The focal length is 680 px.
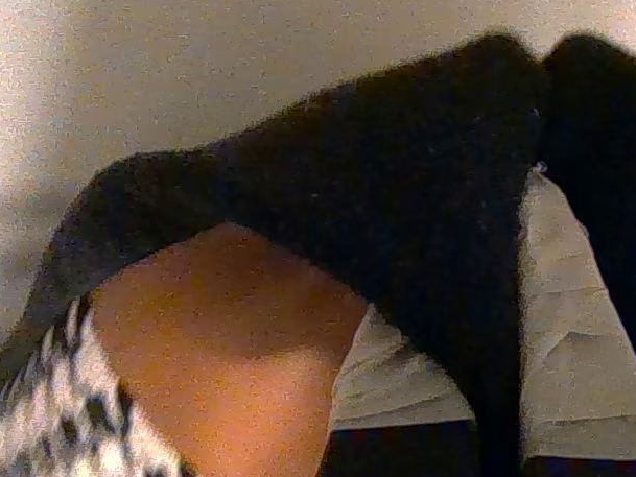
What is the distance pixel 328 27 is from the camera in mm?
377

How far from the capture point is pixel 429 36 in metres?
0.402

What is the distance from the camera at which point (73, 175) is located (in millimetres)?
344

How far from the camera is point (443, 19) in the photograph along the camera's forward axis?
15.88 inches

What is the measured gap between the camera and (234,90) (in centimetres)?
36.5

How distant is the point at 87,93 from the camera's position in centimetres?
33.8

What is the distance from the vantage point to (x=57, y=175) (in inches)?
13.46

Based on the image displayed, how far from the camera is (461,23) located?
16.08 inches

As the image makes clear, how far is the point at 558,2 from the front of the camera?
432 mm
